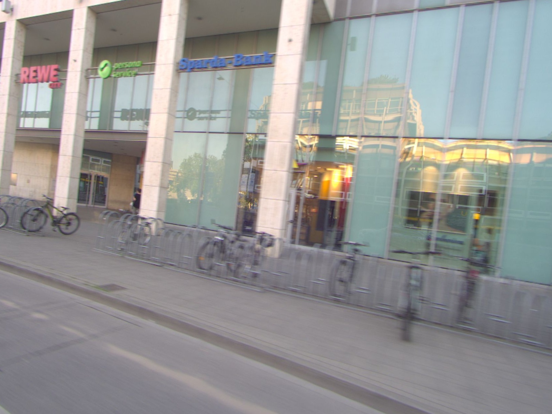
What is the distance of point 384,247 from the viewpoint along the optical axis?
13.0m

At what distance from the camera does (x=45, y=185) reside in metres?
24.4

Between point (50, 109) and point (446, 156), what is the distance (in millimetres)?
21599

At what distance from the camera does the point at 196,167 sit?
16.2 meters

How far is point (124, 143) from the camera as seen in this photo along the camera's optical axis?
19.4m

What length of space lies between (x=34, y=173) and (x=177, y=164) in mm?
15618

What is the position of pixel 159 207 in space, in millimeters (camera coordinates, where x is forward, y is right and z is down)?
(13013, -4516, 16)

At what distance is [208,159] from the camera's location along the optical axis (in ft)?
52.5

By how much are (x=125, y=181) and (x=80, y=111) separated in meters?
11.7

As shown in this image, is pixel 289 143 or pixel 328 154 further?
pixel 328 154

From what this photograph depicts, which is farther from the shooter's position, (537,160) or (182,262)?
(537,160)

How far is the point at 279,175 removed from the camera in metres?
11.1

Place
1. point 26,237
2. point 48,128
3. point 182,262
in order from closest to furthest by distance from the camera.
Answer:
point 182,262, point 26,237, point 48,128

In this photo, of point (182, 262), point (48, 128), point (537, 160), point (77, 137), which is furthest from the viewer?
point (48, 128)

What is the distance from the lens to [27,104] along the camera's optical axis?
2106 cm

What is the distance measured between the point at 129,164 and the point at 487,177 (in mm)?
44849

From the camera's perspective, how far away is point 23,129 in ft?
69.2

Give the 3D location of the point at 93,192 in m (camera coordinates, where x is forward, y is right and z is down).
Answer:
(25.39, -13.98, -1.04)

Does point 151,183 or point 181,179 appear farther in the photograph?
point 181,179

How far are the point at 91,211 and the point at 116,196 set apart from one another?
4555 millimetres

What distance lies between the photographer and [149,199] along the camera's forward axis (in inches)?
512

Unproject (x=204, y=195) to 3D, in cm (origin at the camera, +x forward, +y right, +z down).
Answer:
(1600, -342, -53)

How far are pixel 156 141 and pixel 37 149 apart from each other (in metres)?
17.8
